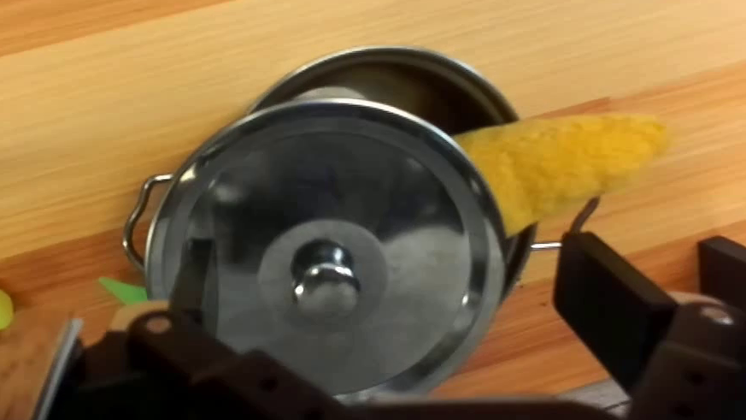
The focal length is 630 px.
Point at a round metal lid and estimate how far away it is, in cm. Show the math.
Pixel: (335, 195)
Edge pixels: (182, 167), (494, 310)
Size in pixels = sqrt((494 - 182)^2 + (310 - 167)^2) = 343 px
Real size: about 9.4 cm
Depth = focal length * real size / size in pixels = 630 * 9.4 / 343 = 17.3 cm
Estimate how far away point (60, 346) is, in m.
0.106
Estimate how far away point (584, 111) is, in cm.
22.2
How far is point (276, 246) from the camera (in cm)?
16.8
